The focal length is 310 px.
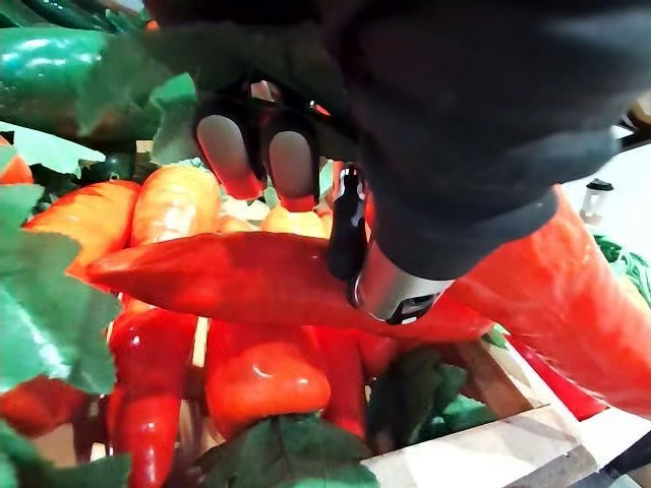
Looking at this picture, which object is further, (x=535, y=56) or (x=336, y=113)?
(x=336, y=113)

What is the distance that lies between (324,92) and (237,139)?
0.03 m

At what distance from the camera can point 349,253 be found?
105mm

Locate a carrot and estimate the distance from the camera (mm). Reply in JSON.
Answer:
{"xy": [253, 285], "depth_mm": 111}

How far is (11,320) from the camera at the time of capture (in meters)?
0.07

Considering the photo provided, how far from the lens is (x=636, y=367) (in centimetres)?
11.1

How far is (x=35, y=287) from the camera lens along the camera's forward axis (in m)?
0.07

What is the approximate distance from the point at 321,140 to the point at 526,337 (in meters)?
0.10

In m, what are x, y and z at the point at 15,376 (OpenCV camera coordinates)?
(-0.067, 0.026, 0.064)

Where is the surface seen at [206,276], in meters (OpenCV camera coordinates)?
(-0.045, 0.008, 0.108)

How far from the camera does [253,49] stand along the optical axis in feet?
0.23

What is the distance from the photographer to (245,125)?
92mm

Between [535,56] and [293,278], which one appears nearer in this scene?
[535,56]

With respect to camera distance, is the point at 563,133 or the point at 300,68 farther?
the point at 300,68

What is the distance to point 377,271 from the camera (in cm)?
8.7

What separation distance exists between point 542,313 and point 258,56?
0.12 meters

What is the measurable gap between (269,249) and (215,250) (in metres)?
0.02

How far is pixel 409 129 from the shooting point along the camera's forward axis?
5.3 centimetres
